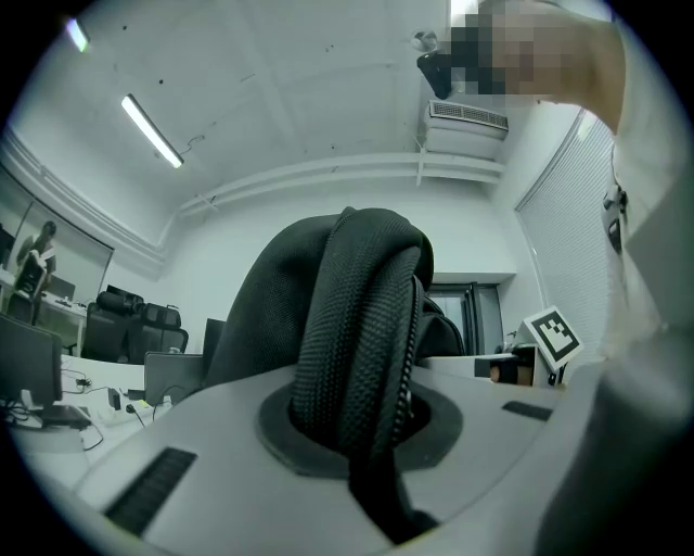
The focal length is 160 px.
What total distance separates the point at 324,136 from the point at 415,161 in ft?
3.806

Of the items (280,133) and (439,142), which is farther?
(280,133)

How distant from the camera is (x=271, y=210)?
2.021 metres

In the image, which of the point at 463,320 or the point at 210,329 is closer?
the point at 210,329

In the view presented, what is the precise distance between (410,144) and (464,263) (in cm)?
162.3

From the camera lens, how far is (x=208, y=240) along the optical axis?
205.9 centimetres

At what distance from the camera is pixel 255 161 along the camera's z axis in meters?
1.893

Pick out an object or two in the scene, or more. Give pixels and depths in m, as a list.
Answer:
- thick black strap (358, 327): 0.075 m

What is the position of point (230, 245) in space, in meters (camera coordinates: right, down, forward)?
(-1.602, -0.415, 1.919)

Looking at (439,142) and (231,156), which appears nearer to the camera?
(439,142)

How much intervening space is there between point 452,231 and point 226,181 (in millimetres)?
3306

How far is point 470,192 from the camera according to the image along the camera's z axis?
1.635m

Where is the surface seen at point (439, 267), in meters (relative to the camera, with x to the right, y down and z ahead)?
(0.831, -0.082, 1.384)

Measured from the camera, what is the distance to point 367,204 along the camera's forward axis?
5.851 ft

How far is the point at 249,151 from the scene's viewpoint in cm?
175.4

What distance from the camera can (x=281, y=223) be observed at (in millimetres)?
1896

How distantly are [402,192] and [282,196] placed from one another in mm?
1616

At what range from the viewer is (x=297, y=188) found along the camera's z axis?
2.085m
